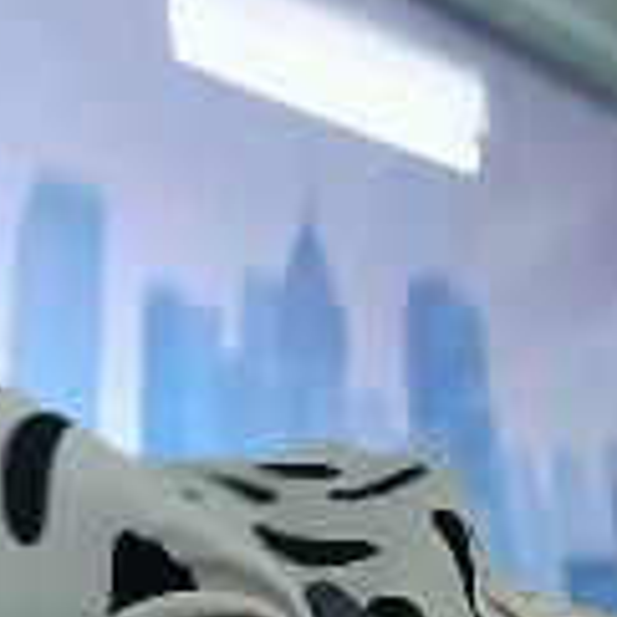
Input: i need the depth for the surface at (359, 415)
Measure in cm. Round it. Digits only.
Output: 75
Input: So how far away from us is the surface at (441, 303) in this picture (cm)? Round it. Digits only.
Output: 84
Input: Measure the surface at (568, 548) to the surface at (359, 415), straight line. Measure in cm. Round it. Digits only.
Output: 18
Input: How far is the surface at (277, 435) to the surface at (461, 339) (cm)? Round it. Digits only.
Output: 19
